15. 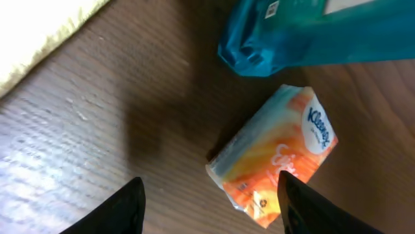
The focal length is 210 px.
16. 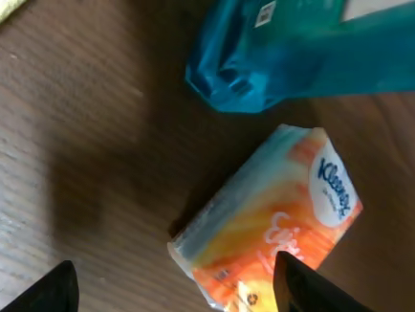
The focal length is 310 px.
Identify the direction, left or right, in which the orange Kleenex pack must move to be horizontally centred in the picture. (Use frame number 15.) Left.
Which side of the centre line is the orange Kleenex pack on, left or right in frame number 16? Right.
